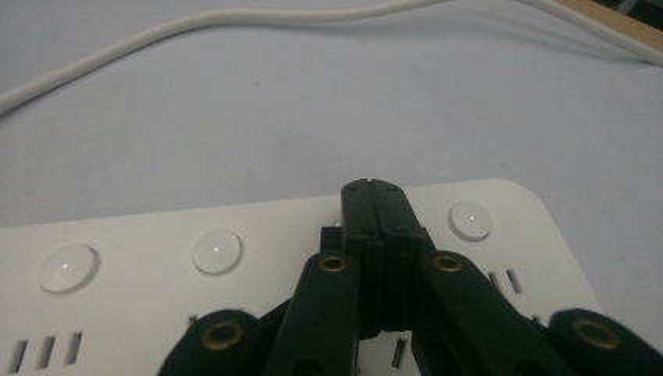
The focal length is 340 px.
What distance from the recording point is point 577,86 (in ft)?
0.698

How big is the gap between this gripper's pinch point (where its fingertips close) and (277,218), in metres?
0.027

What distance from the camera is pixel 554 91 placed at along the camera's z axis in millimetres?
209

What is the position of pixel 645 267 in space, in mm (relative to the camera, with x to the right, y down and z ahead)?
(136, 34, 147)

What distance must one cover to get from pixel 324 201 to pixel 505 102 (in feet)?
0.476

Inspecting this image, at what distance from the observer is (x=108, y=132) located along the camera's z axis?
6.55 inches

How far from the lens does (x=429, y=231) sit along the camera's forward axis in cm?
11.5

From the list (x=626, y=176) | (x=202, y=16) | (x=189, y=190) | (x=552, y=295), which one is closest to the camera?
(x=552, y=295)

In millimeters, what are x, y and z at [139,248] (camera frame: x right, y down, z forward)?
(-59, 19, 104)

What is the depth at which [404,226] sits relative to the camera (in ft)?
0.254

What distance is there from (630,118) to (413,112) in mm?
132

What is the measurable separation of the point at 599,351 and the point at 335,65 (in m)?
0.190

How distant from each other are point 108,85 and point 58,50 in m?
0.046

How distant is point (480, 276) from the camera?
0.216 ft

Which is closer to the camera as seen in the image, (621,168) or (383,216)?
(383,216)

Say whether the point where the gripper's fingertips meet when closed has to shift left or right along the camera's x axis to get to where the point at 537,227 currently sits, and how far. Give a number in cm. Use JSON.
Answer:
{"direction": "right", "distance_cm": 6.3}

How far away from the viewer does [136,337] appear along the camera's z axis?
3.57 inches

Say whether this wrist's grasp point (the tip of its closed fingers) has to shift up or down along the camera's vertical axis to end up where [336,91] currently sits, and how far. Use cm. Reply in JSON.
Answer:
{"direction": "up", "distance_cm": 6.1}

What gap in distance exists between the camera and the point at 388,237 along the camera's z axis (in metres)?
0.074

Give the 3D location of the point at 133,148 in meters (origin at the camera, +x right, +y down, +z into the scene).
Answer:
(-0.095, -0.019, 0.162)

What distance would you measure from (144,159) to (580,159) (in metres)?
0.221

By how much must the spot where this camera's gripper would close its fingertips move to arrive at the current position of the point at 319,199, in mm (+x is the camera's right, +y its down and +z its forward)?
(-13, -2, 6)

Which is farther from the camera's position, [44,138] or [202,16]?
[202,16]

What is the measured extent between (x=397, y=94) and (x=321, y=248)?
5.01 inches

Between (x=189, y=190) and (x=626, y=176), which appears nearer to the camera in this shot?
(x=189, y=190)

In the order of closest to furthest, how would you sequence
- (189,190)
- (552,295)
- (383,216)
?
(383,216)
(552,295)
(189,190)

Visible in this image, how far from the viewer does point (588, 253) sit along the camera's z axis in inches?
5.85
